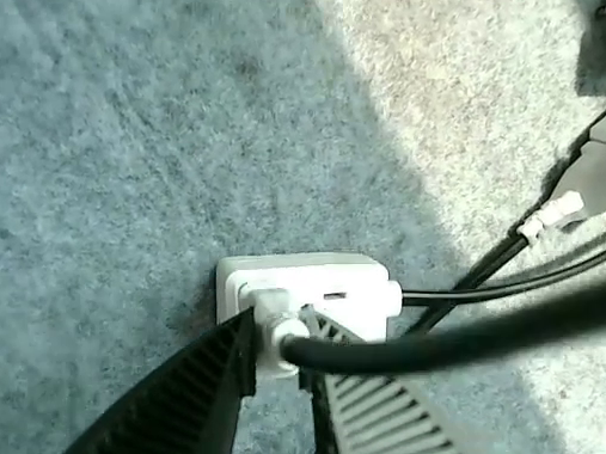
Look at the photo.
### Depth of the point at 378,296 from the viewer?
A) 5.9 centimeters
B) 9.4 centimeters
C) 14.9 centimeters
C

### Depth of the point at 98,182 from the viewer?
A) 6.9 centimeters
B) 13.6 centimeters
B

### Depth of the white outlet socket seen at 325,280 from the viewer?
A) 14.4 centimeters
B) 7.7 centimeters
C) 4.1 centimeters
A

